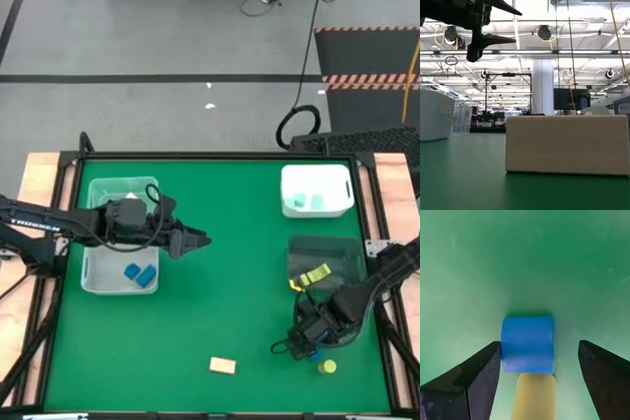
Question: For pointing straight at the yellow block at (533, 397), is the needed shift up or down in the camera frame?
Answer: down

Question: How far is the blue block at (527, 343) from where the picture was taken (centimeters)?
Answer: 10.6

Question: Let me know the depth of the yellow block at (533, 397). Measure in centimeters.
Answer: 11.8

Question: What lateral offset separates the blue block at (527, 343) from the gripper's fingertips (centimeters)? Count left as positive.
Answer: 0.7

